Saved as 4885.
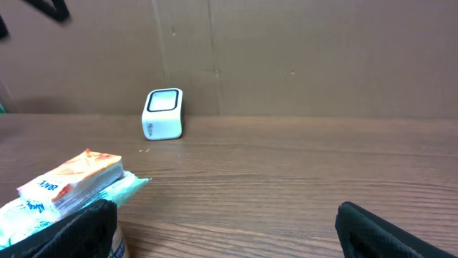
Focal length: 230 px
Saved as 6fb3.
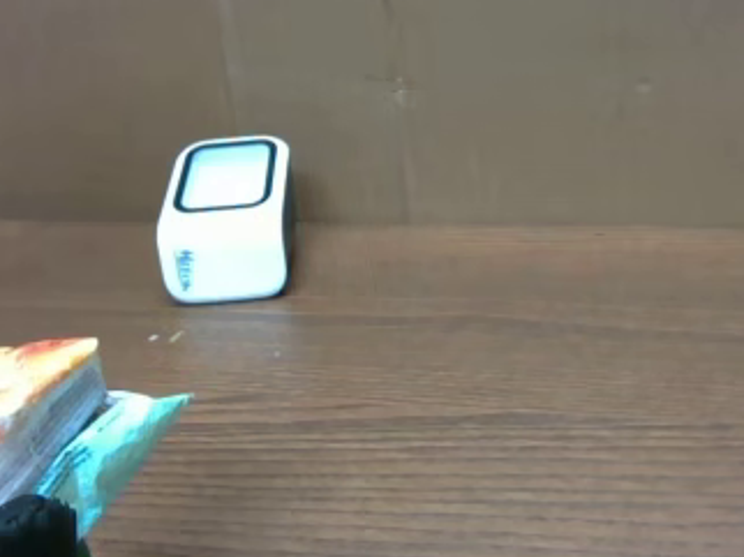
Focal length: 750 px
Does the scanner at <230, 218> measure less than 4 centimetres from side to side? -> No.
